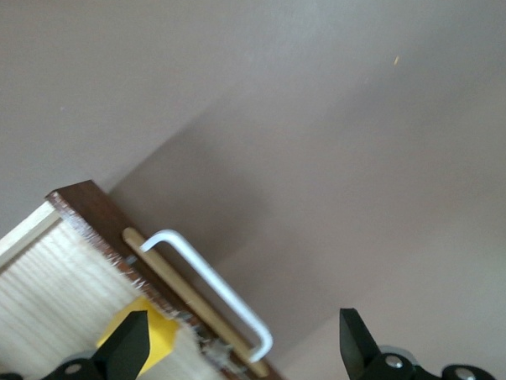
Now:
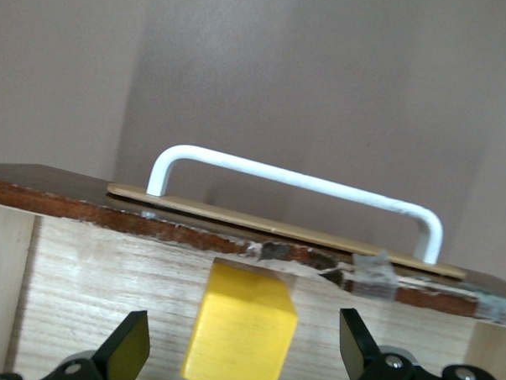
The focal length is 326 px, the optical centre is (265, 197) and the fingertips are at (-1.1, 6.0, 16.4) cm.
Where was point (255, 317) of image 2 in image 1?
[152, 338]
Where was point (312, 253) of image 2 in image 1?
[197, 327]
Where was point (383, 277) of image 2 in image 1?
[219, 359]
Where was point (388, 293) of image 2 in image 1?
[217, 367]
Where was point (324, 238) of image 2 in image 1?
[211, 318]
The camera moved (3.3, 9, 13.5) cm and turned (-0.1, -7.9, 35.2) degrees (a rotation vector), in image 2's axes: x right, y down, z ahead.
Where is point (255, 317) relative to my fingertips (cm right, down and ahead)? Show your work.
Same point in image 1: (152, 338)
Lens distortion: small
With the camera's turn undone = (152, 338) rotated by (0.1, 7.9, -35.2) degrees = (296, 360)
Shift in y = 360 - 317 = 43 px
Pixels from centre = 360 - 197 = 163 px
Depth = (focal length * move down - pixels from centre * move ahead) / shift = (326 * 9 - 163 * 13.5) / 43 = (2934 - 2200.5) / 43 = 733.5 / 43 = 17.1 cm
Right of the camera = (x - centre x) * depth / focal length = (255 - 265) * 17.1 / 326 = -0.5 cm
Down from the camera = (y - centre y) * depth / focal length = (317 - 197) * 17.1 / 326 = 6.3 cm
From the fingertips = (right, down, depth) - fingertips = (-0.5, 6.3, 17.1) - (-1.1, 6.0, 16.4) = (0.6, 0.3, 0.7) cm
Between the fingers? maybe
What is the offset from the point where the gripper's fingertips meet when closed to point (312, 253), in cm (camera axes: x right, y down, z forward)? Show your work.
Same point in image 1: (197, 327)
Lens distortion: small
With the camera's turn undone = (197, 327) rotated by (0.1, 7.9, -35.2) degrees = (326, 328)
Shift in y = 328 - 253 = 75 px
Pixels from centre = 328 - 197 = 131 px
Depth = (focal length * move down - pixels from centre * move ahead) / shift = (326 * 9 - 131 * 13.5) / 75 = (2934 - 1768.5) / 75 = 1165.5 / 75 = 15.5 cm
Right of the camera = (x - centre x) * depth / focal length = (312 - 265) * 15.5 / 326 = 2.2 cm
Down from the camera = (y - centre y) * depth / focal length = (253 - 197) * 15.5 / 326 = 2.7 cm
From the fingertips = (right, down, depth) - fingertips = (2.2, 2.7, 15.5) - (-1.1, 6.0, 16.4) = (3.3, -3.3, -0.9) cm
Between the fingers? no
